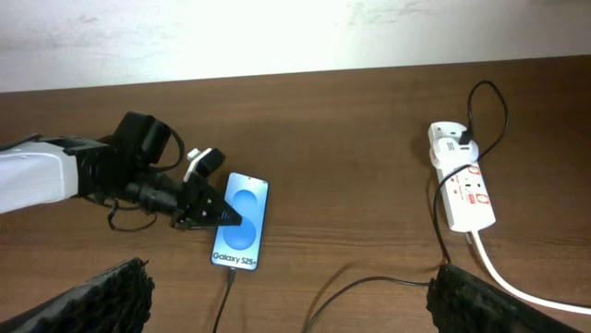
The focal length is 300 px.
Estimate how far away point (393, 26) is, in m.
0.613
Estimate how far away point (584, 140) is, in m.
0.544
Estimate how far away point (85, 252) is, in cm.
52.8
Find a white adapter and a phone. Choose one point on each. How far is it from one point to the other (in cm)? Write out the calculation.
White adapter: at (466, 200), depth ≈ 47.8 cm
Phone: at (236, 244), depth ≈ 47.9 cm
Gap across the image ≈ 37.5 cm
Depth gap = 47.9 - 47.8 = 0.1 cm
Straight-line distance = √(gap across the image² + depth gap²) = √(37.5² + 0.1²) = 37.5 cm
